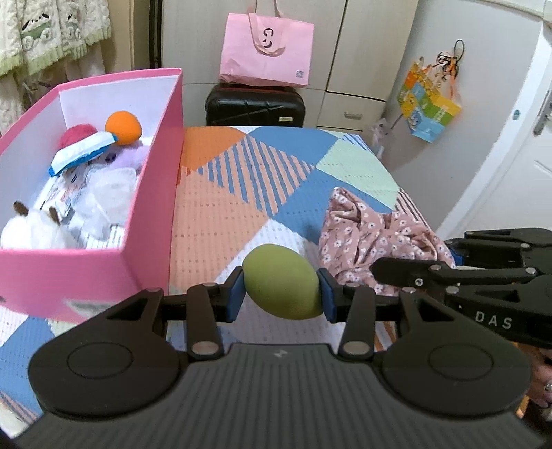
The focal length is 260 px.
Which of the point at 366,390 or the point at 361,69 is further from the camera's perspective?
the point at 361,69

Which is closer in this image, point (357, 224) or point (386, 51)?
point (357, 224)

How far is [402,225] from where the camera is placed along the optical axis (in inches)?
6.94

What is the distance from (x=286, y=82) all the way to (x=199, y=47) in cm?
36.8

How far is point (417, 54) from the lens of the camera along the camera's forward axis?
0.861m

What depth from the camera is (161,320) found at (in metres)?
0.080

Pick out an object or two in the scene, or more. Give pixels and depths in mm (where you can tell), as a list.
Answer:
- orange ball [123,127]: 234 mm
- pink bag [267,52]: 766 mm
- pink box [148,193]: 148 mm
- quilt [224,214]: 268 mm
- black suitcase [255,105]: 815 mm
- white plush toy [31,228]

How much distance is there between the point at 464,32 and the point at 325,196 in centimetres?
92.9

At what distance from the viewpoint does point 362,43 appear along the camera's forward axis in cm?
88.2

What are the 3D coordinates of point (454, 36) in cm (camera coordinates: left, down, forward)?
(-66.7, -67.3, 62.8)

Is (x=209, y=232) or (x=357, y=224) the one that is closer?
(x=357, y=224)

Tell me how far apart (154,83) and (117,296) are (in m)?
0.280

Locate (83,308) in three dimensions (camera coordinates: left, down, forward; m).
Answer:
(0.134, 0.065, 0.130)

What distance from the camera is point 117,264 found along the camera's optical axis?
101 millimetres

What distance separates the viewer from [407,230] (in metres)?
0.172

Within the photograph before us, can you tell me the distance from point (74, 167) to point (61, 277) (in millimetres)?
188

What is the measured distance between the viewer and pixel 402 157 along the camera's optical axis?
1061mm

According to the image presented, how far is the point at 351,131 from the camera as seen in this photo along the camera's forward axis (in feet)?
4.042
